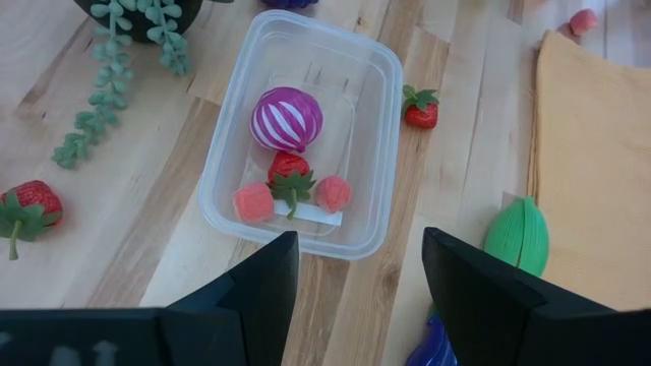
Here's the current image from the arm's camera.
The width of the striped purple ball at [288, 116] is 4.8 centimeters.
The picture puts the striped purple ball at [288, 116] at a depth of 22.5 centimeters.
